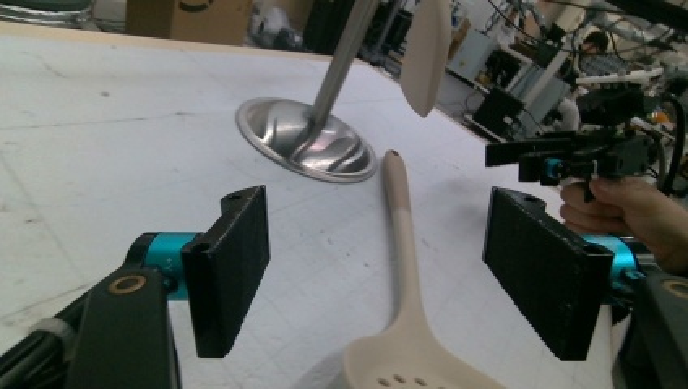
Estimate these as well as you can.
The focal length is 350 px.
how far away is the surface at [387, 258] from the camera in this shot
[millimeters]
262 mm

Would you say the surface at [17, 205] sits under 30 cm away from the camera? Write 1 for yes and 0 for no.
1

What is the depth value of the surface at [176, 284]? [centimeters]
7.1 cm

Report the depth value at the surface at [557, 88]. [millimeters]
2913 mm

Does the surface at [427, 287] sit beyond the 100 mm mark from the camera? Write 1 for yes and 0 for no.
1

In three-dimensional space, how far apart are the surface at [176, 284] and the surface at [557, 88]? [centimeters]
348.8 cm

